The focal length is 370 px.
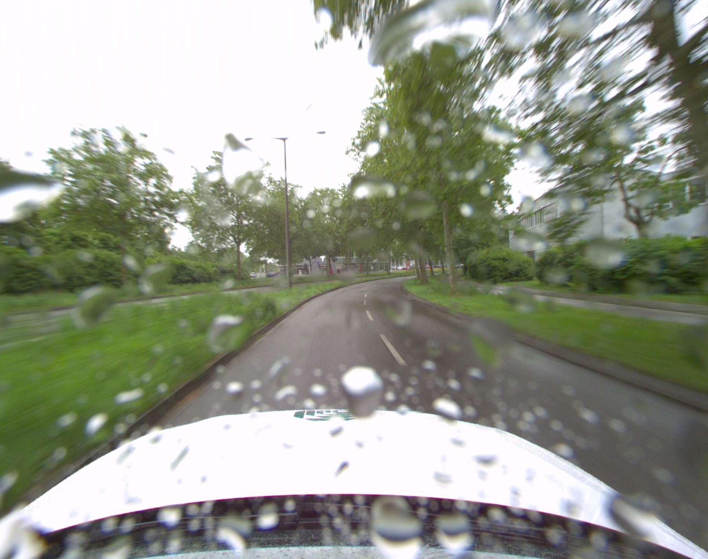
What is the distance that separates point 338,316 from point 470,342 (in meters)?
5.69

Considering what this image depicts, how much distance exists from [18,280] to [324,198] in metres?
51.0

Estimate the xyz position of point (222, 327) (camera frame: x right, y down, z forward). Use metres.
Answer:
(-2.67, 0.96, 7.19)

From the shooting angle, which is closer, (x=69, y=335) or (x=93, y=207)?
(x=69, y=335)

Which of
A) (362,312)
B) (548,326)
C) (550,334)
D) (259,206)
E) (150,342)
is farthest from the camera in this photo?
(259,206)

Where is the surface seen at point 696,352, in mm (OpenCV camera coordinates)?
(5173, 1093, 6208)

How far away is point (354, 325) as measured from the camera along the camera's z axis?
36.3 feet

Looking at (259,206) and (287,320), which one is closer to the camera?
(287,320)

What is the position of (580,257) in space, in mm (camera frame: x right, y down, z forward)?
(11405, -1122, 20050)

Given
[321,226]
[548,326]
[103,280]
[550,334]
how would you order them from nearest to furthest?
[550,334] < [548,326] < [103,280] < [321,226]

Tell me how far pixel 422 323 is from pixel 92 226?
73.2ft

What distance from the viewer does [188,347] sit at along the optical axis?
17.8 ft

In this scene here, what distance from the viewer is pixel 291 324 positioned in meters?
11.1

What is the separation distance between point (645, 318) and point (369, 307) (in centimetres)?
949

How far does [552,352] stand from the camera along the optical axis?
7.51m

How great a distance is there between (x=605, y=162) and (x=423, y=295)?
11922 mm

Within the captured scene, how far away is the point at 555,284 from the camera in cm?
2505

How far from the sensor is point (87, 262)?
28.5 metres

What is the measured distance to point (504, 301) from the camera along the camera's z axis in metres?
16.3

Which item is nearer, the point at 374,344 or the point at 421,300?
the point at 374,344

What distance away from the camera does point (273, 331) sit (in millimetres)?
9641

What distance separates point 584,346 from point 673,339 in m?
1.56

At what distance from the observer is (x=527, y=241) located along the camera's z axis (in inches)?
721
